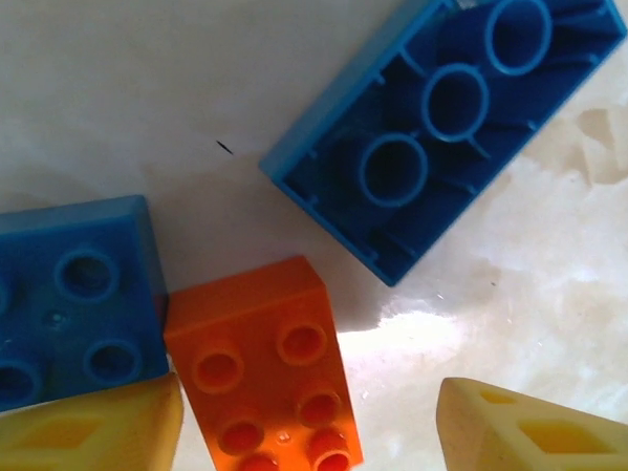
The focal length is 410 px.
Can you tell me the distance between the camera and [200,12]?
0.253ft

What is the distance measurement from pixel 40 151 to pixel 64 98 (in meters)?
0.011

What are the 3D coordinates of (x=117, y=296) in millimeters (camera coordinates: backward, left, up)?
(-69, 33, -10)

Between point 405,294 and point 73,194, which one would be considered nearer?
point 73,194

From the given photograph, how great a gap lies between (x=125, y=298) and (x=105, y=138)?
0.105ft

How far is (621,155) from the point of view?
113 mm

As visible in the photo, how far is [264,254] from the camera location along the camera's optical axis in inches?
3.70

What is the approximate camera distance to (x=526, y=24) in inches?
2.90

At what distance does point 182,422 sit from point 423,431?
0.236 feet

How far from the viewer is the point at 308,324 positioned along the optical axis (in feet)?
0.253

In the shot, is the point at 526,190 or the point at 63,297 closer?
the point at 63,297

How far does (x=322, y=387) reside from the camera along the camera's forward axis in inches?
3.23

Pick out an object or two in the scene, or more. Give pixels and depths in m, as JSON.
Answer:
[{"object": "orange-red lego", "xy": [267, 378], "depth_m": 0.080}]

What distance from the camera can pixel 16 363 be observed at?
0.213ft

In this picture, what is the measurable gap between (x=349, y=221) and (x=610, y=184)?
0.080m

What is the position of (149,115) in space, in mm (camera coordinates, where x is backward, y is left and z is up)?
(-80, 32, 23)

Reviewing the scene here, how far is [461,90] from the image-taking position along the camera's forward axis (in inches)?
2.96
